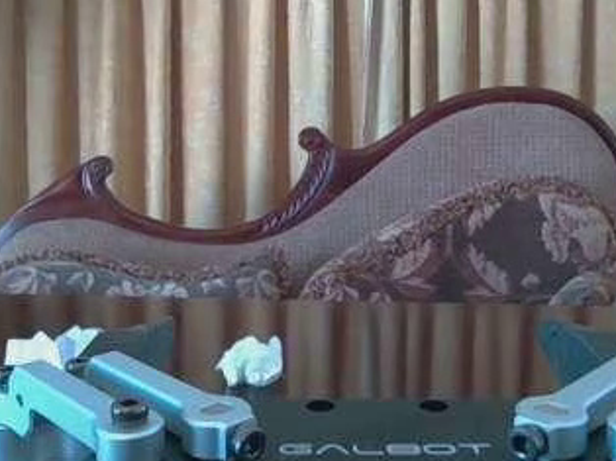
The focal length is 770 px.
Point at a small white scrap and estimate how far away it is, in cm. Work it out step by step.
Pixel: (254, 361)
Edge pixels: (218, 363), (281, 359)
Size in pixels = sqrt((281 - 218)**2 + (363 - 359)**2) = 63 px
True size ~ 4.4 cm
Distance = focal length * true size / size in pixels = 770 * 4.4 / 63 = 53.8 cm
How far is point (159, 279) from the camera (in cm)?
177.6
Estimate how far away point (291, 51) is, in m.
2.509
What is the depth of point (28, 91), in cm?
256.5
